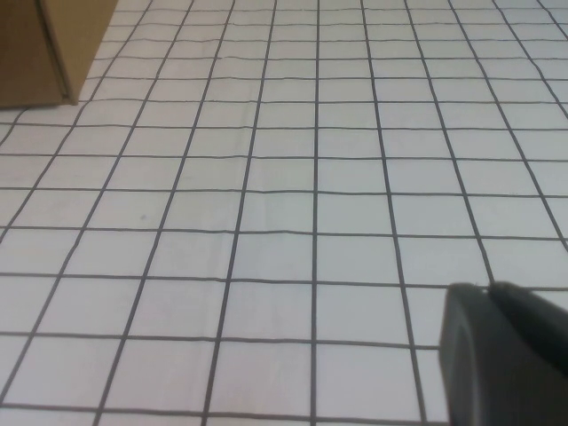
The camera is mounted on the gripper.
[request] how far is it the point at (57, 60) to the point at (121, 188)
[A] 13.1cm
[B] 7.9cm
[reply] A
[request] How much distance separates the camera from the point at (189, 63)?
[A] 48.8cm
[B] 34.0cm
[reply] A
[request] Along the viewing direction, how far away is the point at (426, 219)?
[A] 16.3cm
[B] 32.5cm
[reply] B
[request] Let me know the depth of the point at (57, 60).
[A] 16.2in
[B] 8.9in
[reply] A
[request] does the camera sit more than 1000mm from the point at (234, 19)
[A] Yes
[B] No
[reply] B
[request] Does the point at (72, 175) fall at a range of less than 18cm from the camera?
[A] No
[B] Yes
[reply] A
